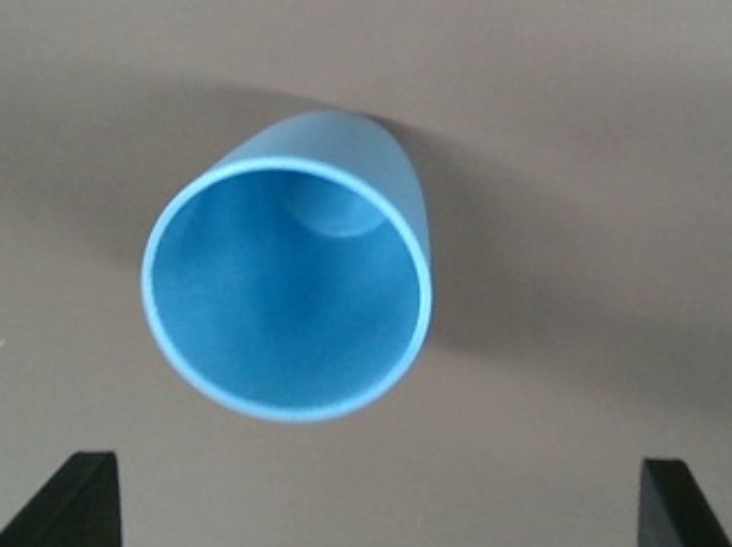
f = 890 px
The in-plane displacement between the gripper axis and the light-blue cup at x=286, y=267 amounts to 0.05 meters to the left and 0.00 meters up.
The approach depth from the fingertips to the light-blue cup at x=286, y=267 is about 0.16 meters.
